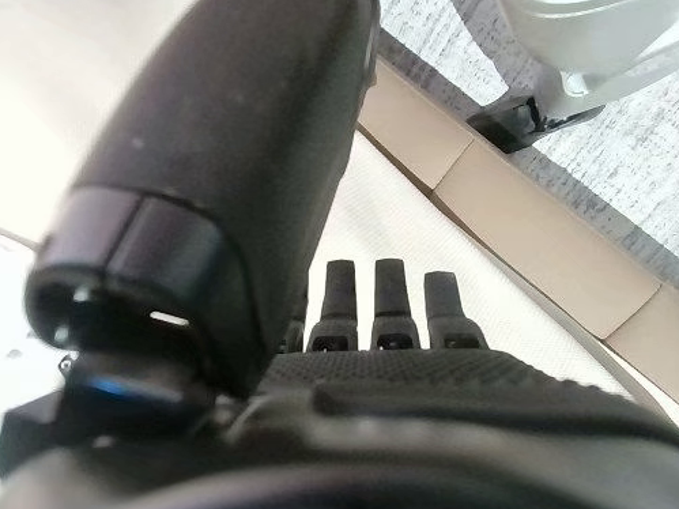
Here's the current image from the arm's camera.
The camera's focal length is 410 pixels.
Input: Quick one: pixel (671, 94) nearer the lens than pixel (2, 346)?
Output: No
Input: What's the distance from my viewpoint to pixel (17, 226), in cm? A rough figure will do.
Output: Approximately 39 cm
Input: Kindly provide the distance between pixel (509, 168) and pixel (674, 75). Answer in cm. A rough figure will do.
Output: Approximately 30 cm
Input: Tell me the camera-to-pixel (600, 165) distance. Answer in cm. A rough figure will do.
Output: Approximately 56 cm
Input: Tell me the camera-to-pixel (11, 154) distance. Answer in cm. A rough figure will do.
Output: Approximately 39 cm
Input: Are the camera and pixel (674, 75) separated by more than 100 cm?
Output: No
